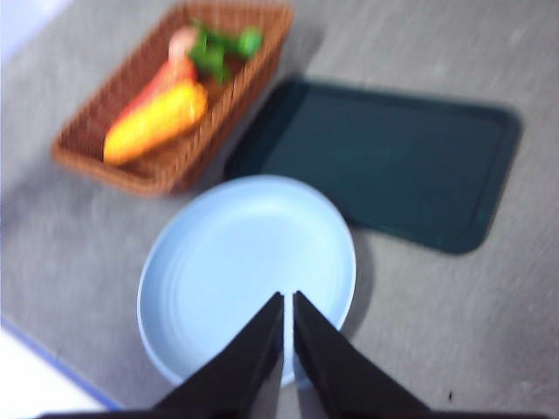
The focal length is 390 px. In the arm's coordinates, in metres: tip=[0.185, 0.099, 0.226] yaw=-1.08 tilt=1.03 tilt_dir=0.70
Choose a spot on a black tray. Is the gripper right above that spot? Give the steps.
Black tray: pixel (393, 157)
Spot straight below the gripper: (376, 408)
Offset right in the picture ≈ 0.045 m
Offset up in the picture ≈ 0.211 m
Picture right, in the arm's axes = (cos(yaw), sin(yaw)) = (cos(-1.08), sin(-1.08)) = (0.471, -0.882)
Picture up, in the arm's axes = (-sin(yaw), cos(yaw)) = (0.882, 0.471)
Move = offset right * picture right + offset up * picture up = 0.045 * (0.471, -0.882) + 0.211 * (0.882, 0.471) = (0.207, 0.060) m
New position = tip + move = (0.185, 0.099) + (0.207, 0.060) = (0.392, 0.159) m
Distance to move = sqrt(0.207^2 + 0.060^2) = 0.216 m
Lined up (within 0.02 m)? 0.216 >= 0.02, so no
